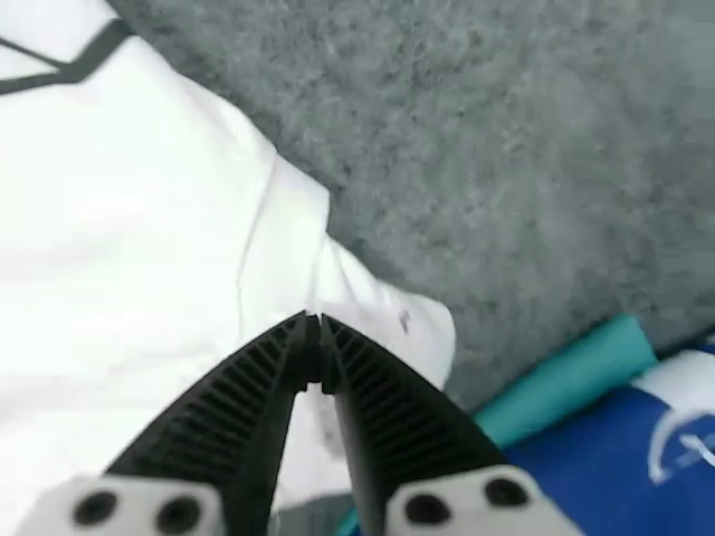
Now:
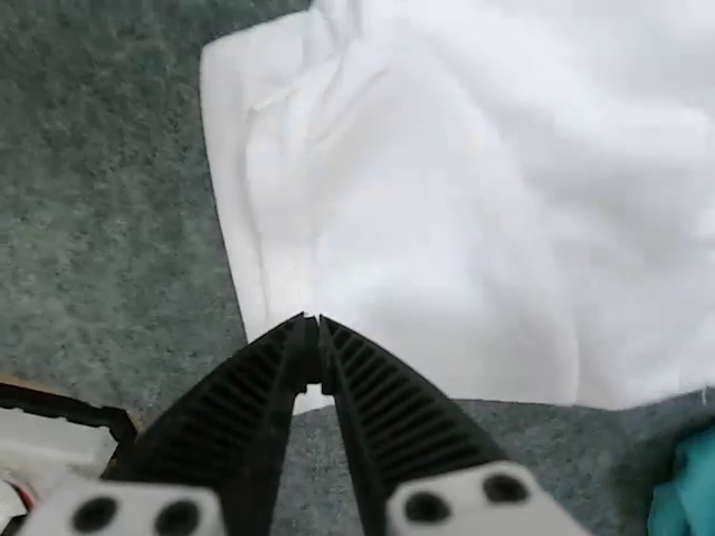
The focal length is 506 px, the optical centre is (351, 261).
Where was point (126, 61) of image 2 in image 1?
out of view
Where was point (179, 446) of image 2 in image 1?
on the gripper
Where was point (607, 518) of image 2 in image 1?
out of view
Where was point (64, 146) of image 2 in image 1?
out of view
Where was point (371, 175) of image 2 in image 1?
out of view
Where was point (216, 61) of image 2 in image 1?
out of view
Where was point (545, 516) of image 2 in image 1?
on the gripper
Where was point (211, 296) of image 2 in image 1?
out of view
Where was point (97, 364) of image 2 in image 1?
out of view
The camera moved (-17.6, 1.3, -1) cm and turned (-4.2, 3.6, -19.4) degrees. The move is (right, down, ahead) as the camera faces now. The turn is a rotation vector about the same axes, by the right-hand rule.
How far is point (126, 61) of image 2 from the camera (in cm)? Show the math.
Match in image 1: out of view, so can't triangulate
Estimated depth ≈ 14.0 cm
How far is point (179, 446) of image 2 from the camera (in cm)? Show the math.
Match in image 1: it moves with the camera, so can't triangulate
Estimated depth ≈ 8.7 cm
